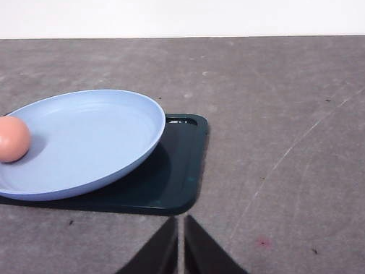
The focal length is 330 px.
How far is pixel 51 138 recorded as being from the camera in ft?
1.215

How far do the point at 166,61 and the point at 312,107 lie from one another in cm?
27.7

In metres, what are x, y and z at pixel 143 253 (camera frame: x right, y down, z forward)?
(-0.011, 0.032, 0.090)

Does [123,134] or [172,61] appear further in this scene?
[172,61]

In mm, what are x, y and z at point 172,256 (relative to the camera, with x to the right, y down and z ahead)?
(-3, 33, 91)

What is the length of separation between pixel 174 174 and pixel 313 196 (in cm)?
12.8

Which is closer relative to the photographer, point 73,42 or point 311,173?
point 311,173

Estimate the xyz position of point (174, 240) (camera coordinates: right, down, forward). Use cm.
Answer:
(-0.2, 3.2, 10.1)

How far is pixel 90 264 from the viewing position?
9.42 inches

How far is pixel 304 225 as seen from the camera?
10.28 inches

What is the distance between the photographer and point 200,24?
691 mm

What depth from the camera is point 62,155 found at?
344mm

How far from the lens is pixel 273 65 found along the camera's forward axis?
55.0cm

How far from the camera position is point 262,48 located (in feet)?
2.036

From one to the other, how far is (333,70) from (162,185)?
1.196 ft

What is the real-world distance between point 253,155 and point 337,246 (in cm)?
12.5

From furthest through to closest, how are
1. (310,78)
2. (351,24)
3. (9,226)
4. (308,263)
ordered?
1. (351,24)
2. (310,78)
3. (9,226)
4. (308,263)

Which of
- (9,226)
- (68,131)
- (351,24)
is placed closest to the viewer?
(9,226)

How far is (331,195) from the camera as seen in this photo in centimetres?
28.8

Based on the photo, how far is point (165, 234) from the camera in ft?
0.341

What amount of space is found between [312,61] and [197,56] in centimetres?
19.7

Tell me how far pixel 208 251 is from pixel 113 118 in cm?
32.3
